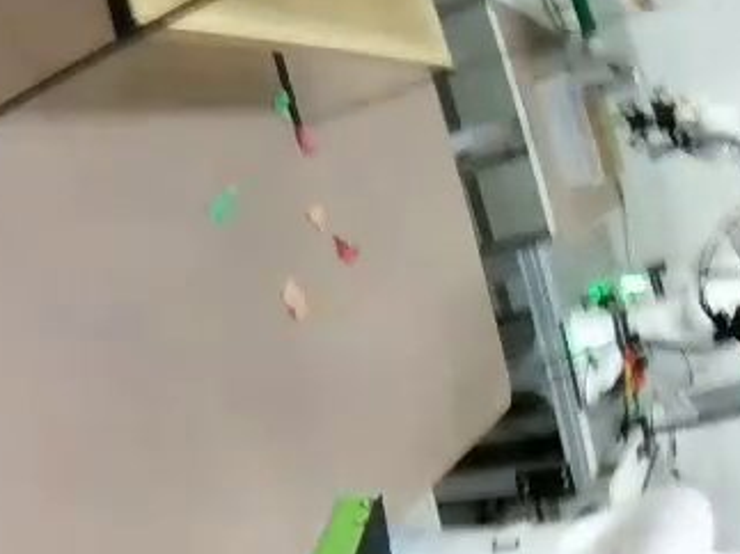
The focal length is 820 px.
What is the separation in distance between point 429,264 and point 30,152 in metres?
0.670

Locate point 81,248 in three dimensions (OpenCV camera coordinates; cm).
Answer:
(-18.9, -2.0, 51.9)

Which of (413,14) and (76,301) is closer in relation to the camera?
(76,301)

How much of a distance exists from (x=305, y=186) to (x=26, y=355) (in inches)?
16.35

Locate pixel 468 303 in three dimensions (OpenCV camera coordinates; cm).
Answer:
(14.4, 3.7, 119.4)

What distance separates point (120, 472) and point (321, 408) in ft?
0.897

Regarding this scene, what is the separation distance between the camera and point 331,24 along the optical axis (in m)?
0.535

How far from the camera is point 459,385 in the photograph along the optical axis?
109.3cm

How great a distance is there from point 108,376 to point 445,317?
641mm

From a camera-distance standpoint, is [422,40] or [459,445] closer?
[422,40]

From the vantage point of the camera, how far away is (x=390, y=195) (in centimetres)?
102.7

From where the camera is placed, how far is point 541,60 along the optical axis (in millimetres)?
2715

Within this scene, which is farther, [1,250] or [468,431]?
[468,431]

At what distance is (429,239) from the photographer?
1115 mm

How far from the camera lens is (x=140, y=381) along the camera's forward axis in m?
0.543

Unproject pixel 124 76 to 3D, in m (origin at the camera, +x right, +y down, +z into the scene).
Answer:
(-0.184, -0.154, 0.597)

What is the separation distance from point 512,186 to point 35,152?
7.179ft

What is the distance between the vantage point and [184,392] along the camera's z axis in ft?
1.899

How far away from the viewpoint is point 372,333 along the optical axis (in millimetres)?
888

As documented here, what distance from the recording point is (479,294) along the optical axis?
1.258m

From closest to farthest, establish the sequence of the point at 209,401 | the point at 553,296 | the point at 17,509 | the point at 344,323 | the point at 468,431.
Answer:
1. the point at 17,509
2. the point at 209,401
3. the point at 344,323
4. the point at 468,431
5. the point at 553,296

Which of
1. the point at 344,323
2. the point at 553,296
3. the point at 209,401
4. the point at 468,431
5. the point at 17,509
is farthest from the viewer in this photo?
the point at 553,296

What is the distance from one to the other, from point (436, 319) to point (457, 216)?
0.716 ft
